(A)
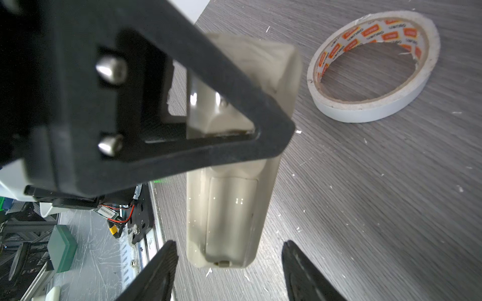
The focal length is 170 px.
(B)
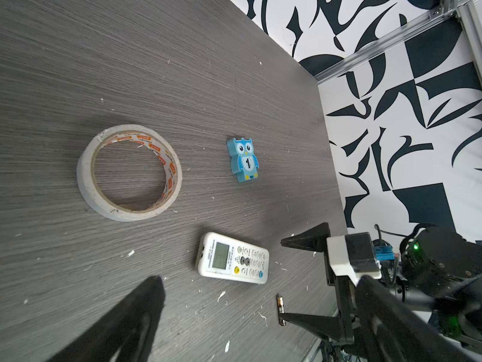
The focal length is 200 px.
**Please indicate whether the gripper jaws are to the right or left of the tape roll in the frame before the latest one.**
left

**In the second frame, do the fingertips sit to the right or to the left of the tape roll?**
right

